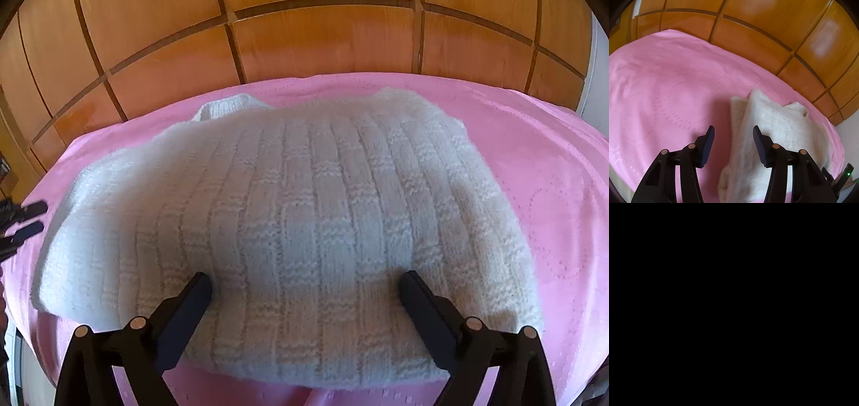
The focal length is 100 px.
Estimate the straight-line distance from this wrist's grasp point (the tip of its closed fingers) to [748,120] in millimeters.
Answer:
40

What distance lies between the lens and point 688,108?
0.17m

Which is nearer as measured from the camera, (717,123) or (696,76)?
(717,123)

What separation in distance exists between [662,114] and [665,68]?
138 mm

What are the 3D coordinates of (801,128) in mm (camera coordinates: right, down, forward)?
(177, 63, 204)

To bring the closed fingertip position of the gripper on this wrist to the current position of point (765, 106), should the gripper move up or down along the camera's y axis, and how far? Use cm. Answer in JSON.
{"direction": "up", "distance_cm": 3.2}

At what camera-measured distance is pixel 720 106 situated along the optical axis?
0.20 meters

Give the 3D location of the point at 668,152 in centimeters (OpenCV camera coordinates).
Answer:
(-6.0, 4.3, 6.4)

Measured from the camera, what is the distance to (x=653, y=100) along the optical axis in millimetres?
149

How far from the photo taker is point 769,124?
0.565 feet

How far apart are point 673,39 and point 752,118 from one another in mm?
455

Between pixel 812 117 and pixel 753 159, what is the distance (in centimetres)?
49.7

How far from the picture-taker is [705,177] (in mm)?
119

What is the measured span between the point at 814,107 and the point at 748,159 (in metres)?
0.65

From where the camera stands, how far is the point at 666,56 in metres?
0.23

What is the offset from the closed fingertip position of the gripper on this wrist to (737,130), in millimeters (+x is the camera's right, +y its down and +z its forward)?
(7, 15, 54)

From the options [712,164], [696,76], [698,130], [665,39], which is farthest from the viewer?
[665,39]

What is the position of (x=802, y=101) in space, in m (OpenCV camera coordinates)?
(0.392, -0.021, 0.451)

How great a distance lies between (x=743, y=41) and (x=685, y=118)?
412 millimetres

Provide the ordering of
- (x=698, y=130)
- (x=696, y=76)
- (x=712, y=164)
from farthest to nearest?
(x=696, y=76) → (x=698, y=130) → (x=712, y=164)

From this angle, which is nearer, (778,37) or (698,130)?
(698,130)

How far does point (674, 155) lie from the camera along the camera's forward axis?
0.219 ft

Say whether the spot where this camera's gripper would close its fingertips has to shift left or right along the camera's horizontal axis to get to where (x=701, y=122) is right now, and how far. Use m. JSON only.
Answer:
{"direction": "left", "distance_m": 0.061}

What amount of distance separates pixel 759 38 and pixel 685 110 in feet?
1.36

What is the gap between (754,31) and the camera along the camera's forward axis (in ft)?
1.09

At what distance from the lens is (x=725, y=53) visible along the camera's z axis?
0.38m

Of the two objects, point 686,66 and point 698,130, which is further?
point 686,66
